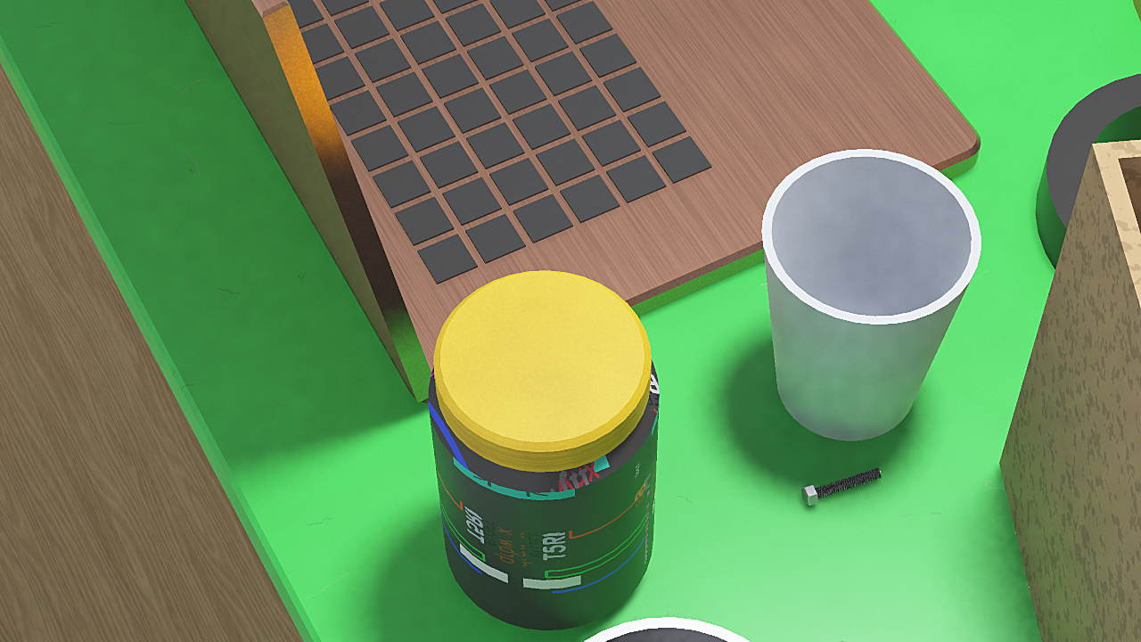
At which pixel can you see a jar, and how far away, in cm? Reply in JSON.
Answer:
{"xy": [545, 448], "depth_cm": 61.7}

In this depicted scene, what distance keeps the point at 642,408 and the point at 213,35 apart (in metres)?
0.260

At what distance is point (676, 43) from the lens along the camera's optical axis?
0.836 metres

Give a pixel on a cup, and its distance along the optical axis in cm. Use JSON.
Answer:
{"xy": [865, 265], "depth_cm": 74.7}

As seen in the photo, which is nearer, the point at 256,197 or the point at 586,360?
the point at 586,360

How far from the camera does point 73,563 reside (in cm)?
177.2

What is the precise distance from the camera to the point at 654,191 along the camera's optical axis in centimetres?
79.5

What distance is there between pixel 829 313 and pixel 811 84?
0.172 metres

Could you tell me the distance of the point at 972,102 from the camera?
833 millimetres

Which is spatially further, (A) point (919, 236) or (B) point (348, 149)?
(B) point (348, 149)

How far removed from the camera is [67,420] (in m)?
1.849

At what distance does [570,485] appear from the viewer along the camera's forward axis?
0.631 metres

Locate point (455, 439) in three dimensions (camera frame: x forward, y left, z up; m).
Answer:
(0.638, 0.033, -0.034)

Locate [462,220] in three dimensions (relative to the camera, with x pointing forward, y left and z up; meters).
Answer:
(0.787, 0.039, 0.036)

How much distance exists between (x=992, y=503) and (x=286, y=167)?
0.894 ft

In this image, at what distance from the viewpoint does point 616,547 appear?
674mm

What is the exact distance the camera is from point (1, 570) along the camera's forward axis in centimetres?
176.9

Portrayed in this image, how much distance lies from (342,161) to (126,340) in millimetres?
1304

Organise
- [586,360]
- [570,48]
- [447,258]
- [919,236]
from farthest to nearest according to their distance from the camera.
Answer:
[570,48] → [447,258] → [919,236] → [586,360]
